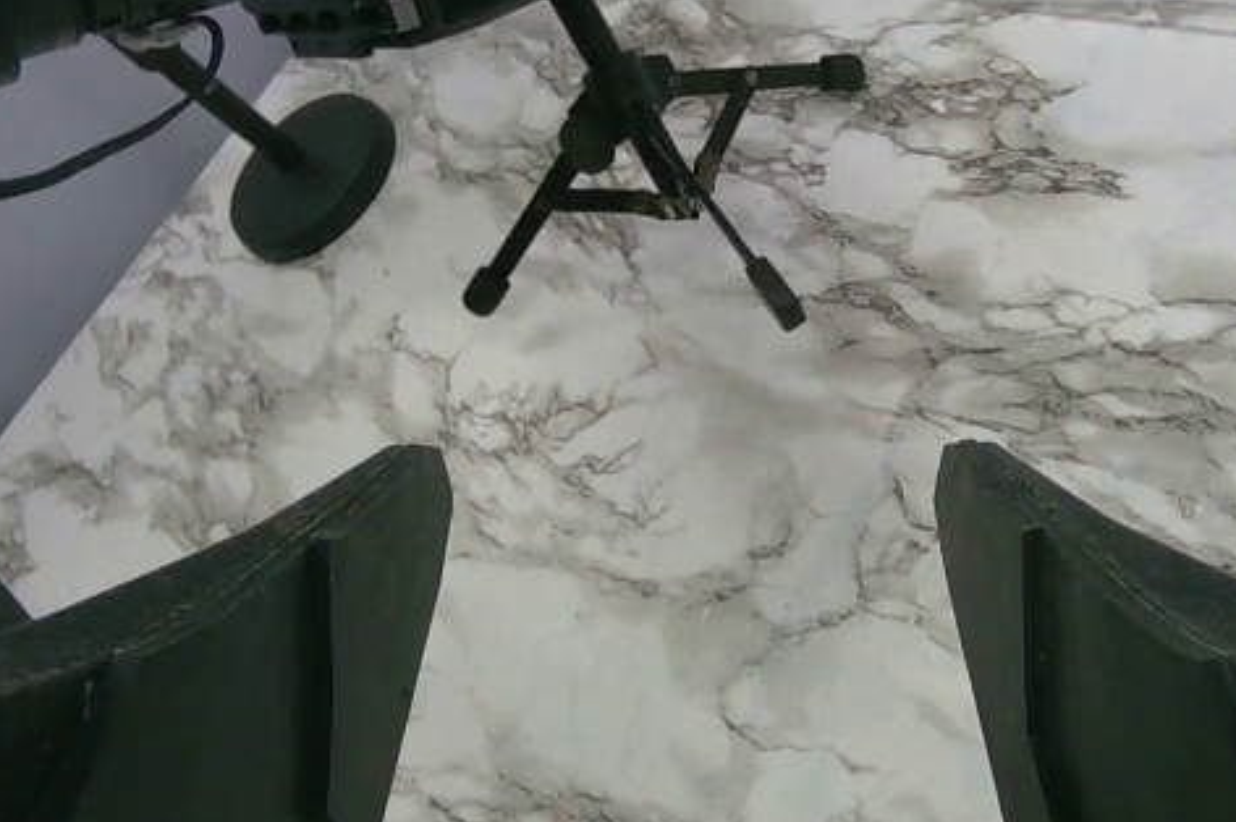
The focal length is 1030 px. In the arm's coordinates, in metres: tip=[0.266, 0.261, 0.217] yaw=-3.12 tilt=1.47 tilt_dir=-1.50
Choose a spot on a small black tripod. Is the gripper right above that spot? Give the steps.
Small black tripod: pixel (624, 100)
Going straight down, the gripper lands at: (990, 745)
Gap right in the image ≈ -0.069 m
Gap up in the image ≈ 0.189 m
Image right, in the arm's axes = (cos(yaw), sin(yaw)) = (cos(-3.12), sin(-3.12)) = (-1.000, -0.022)
Image up, in the arm's axes = (-sin(yaw), cos(yaw)) = (0.022, -1.000)
Move = gap right × image right + gap up × image up = -0.069 × (-1.000, -0.022) + 0.189 × (0.022, -1.000) = (0.073, -0.187) m
Target = tip + move = (0.266, 0.261) + (0.073, -0.187) = (0.339, 0.074) m
Length of the move = √(0.073² + (-0.187)²) = 0.201 m
Lined up (within 0.02 m)? 0.201 ≥ 0.02, so no
